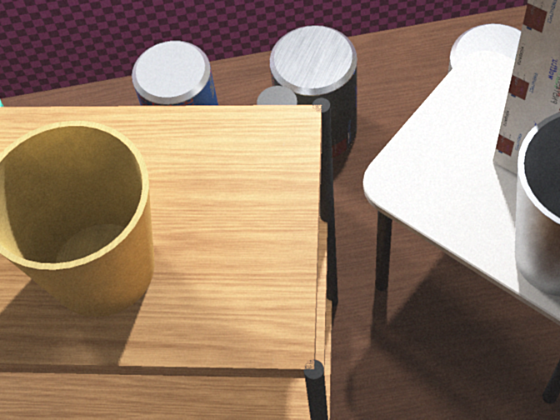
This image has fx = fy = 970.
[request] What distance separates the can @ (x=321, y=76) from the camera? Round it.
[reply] 32 inches
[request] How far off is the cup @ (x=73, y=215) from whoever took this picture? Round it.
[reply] 21 inches
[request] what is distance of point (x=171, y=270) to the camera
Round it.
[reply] 21 inches
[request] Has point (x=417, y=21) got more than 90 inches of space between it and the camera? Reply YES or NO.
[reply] NO
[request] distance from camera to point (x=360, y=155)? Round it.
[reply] 35 inches
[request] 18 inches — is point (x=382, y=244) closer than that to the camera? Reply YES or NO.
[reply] NO
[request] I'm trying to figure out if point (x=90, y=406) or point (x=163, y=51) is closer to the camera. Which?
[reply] point (x=90, y=406)
